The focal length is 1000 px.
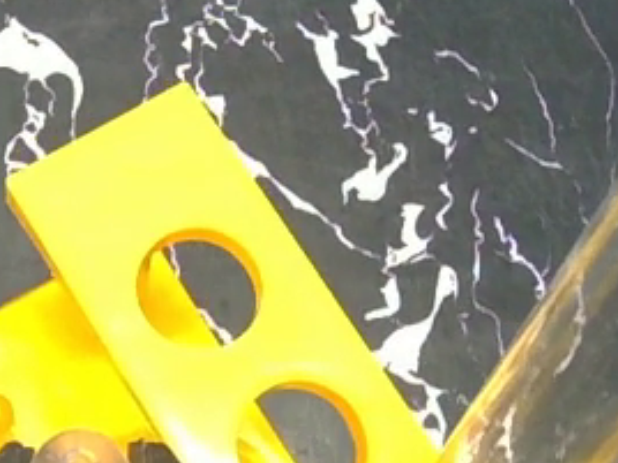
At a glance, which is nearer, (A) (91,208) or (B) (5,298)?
(A) (91,208)

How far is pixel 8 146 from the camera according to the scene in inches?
10.56

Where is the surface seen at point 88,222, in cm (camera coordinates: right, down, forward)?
(-3.8, -0.2, 17.1)

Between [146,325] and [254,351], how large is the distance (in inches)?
0.74

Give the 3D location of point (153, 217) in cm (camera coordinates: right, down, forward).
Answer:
(-2.7, -0.2, 17.4)

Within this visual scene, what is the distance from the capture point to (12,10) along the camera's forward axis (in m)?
0.283

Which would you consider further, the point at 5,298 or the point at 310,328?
the point at 5,298

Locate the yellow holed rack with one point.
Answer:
(201, 268)

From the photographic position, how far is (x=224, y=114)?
286mm

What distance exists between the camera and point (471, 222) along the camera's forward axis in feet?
0.958

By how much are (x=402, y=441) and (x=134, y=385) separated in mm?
46

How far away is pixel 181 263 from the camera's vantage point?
26.7cm

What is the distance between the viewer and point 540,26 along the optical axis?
319 millimetres

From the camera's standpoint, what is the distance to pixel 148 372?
0.164 metres

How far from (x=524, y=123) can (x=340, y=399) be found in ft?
0.509

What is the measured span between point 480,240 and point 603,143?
4.8cm

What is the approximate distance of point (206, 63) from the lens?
0.954 ft
